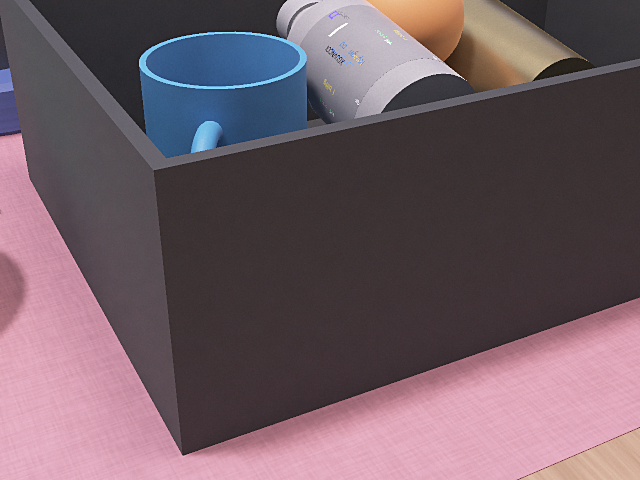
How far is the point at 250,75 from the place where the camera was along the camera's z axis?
46.1 cm

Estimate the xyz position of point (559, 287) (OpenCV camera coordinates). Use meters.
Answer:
(0.106, 0.021, 0.409)

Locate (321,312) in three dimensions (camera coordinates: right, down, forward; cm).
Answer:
(0.1, 2.7, 34.9)

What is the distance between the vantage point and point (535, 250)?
390 millimetres

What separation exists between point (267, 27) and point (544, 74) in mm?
174

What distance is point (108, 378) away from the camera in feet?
1.277

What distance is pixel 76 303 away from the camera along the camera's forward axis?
43.7cm

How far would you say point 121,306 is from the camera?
15.27 inches

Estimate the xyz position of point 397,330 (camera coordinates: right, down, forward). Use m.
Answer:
(0.031, 0.036, 0.373)

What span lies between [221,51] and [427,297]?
169 mm

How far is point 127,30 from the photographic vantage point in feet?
1.733

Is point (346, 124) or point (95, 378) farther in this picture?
point (95, 378)

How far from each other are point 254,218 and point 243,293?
0.097 ft

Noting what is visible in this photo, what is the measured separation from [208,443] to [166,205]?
0.345 ft

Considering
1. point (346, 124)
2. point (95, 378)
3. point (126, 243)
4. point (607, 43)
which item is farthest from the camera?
point (607, 43)

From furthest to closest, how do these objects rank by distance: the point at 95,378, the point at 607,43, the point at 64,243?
the point at 607,43 → the point at 64,243 → the point at 95,378

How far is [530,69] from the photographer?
49.6cm

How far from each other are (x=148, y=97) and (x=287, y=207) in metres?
0.122

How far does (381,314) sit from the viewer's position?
1.197 feet

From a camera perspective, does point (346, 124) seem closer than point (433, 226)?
Yes

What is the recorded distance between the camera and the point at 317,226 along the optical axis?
12.97 inches

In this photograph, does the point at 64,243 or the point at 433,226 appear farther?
the point at 64,243

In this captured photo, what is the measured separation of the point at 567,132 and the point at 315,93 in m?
0.131
